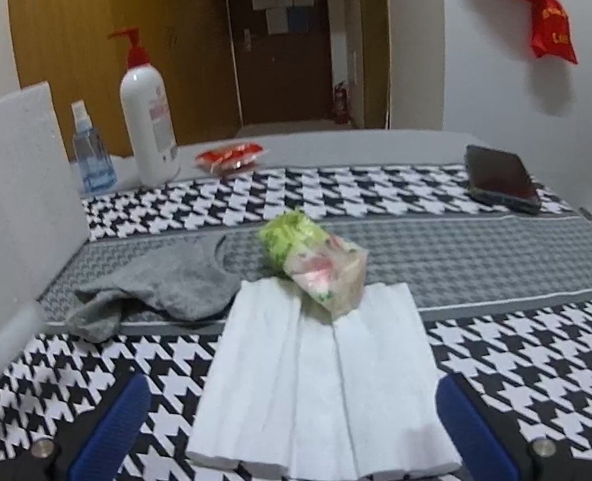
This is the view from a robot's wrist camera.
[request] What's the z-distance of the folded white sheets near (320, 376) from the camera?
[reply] About 0.155 m from the camera.
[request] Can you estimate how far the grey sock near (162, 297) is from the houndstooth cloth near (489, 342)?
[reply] Best guess: 0.192 m.
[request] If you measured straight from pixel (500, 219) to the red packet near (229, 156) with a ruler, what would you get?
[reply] Roughly 0.295 m in a straight line.
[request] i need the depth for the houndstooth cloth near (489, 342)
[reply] That's 0.163 m.
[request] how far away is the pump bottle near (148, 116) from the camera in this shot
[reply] The camera is 0.349 m from the pump bottle near (148, 116).
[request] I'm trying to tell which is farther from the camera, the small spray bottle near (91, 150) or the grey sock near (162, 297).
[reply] The small spray bottle is further.
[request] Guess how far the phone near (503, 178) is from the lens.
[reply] Approximately 0.323 m.
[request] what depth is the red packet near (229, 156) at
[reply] 0.391 m from the camera.
